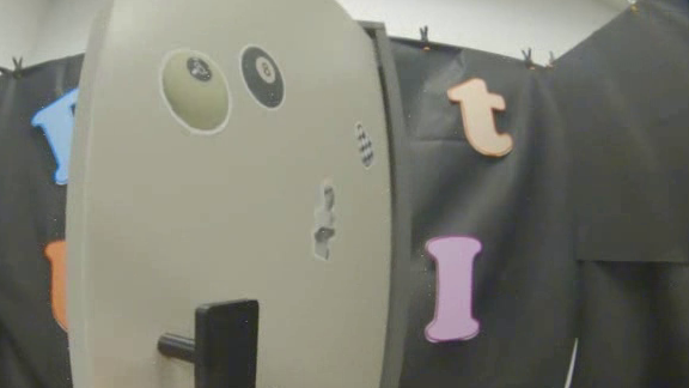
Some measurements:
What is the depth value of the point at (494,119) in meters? Depth: 1.027 meters.
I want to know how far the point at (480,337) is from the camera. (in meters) The point at (480,337) sits about 0.908 meters away.
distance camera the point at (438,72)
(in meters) The point at (438,72) sits about 1.050 meters away.
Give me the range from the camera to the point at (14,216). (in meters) Around 0.802 meters.
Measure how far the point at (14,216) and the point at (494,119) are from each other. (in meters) About 1.407 meters apart.
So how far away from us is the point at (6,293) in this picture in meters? About 0.735 meters.
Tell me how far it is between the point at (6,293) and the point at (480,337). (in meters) approx 1.331 meters
